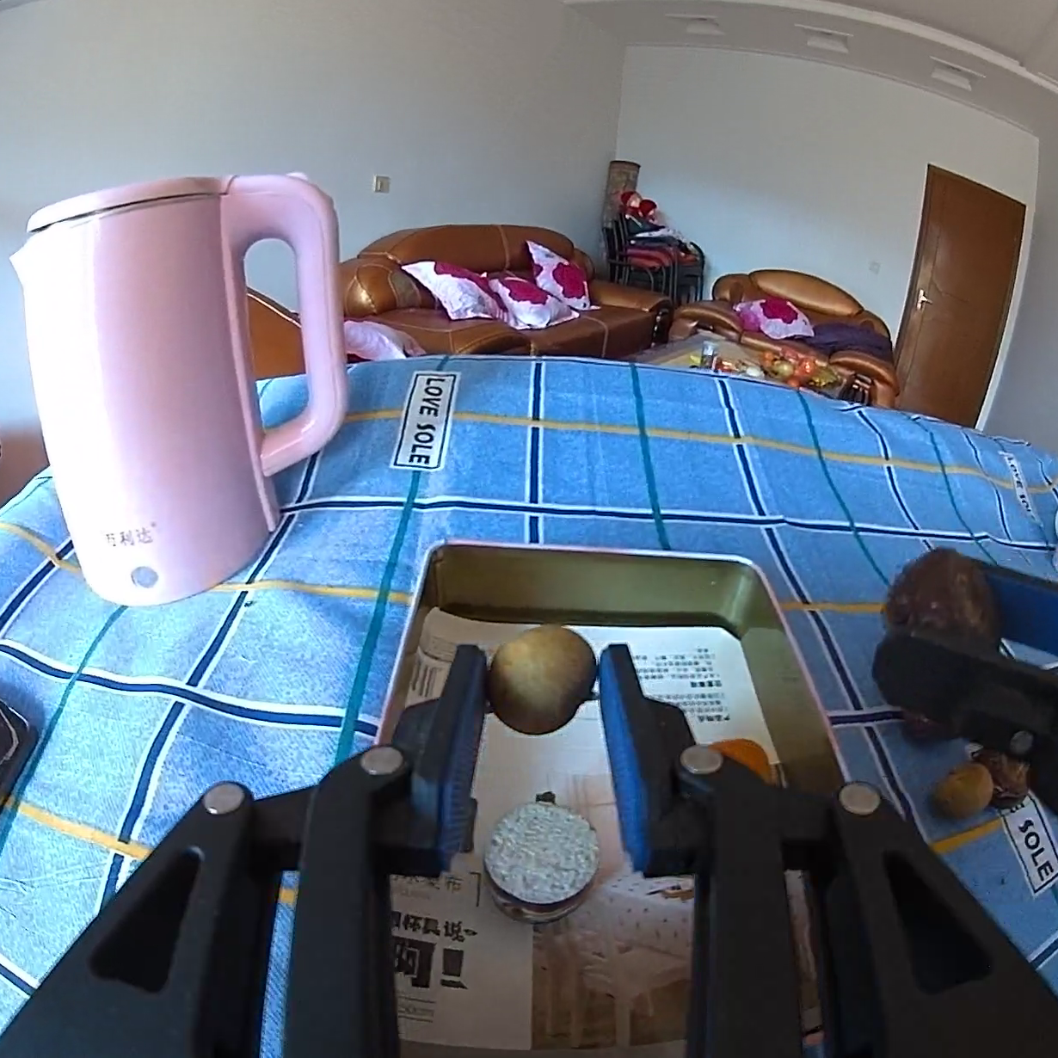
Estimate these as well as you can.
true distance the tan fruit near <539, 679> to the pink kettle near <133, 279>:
0.233 metres
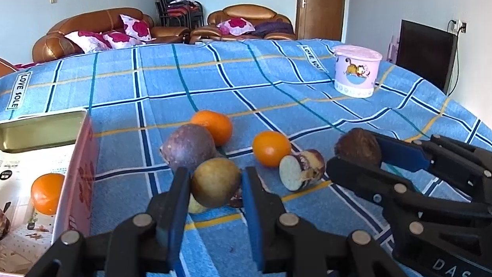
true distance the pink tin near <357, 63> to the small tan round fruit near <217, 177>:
0.381 metres
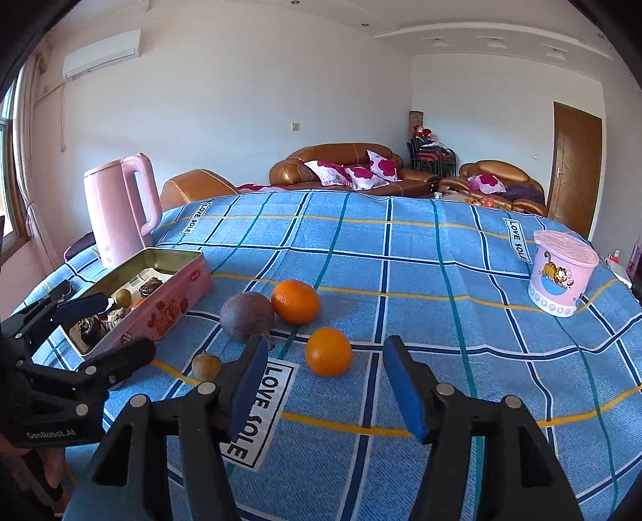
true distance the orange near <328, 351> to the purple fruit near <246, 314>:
0.074 metres
